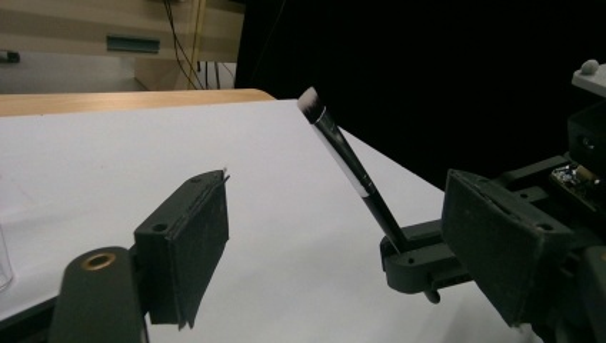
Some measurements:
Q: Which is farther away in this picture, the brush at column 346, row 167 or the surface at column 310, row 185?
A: Of the brush at column 346, row 167 and the surface at column 310, row 185, the one farther from the camera is the surface at column 310, row 185.
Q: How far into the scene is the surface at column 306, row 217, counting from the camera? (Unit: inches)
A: Relative to the camera, the surface at column 306, row 217 sits at a depth of 12.5 inches.
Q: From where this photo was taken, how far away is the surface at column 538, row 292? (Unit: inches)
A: Relative to the camera, the surface at column 538, row 292 sits at a depth of 2.6 inches.
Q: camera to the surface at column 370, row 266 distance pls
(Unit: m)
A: In this image, the depth of the surface at column 370, row 266 is roughly 0.286 metres.
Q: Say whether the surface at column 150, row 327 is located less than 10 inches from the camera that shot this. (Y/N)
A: Y
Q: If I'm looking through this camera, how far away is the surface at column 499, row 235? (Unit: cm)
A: From the viewpoint of this photo, the surface at column 499, row 235 is 7.3 centimetres away.
